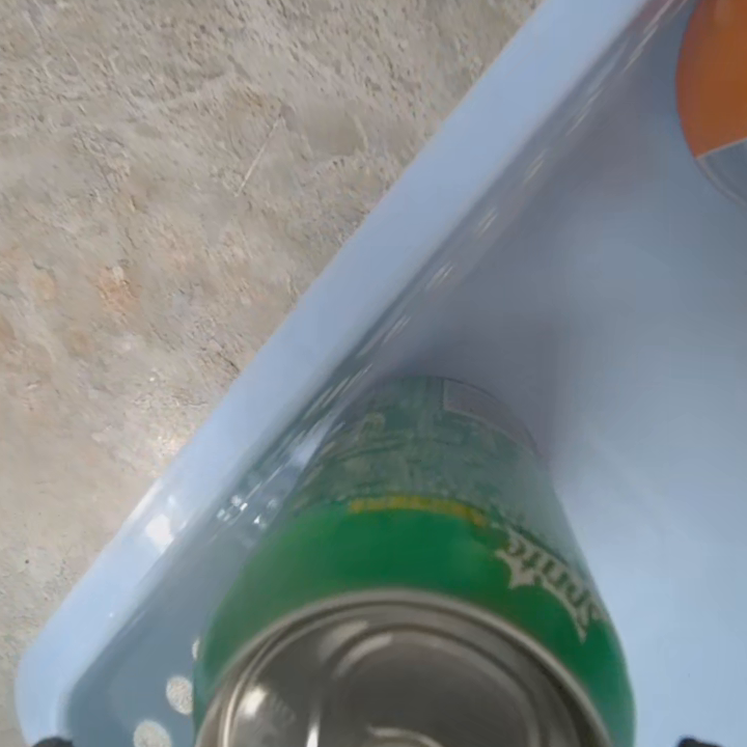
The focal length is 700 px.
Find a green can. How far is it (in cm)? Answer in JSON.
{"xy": [414, 728], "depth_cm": 8.7}
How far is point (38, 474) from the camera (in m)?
0.217
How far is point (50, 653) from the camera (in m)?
0.129
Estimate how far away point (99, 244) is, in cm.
20.4
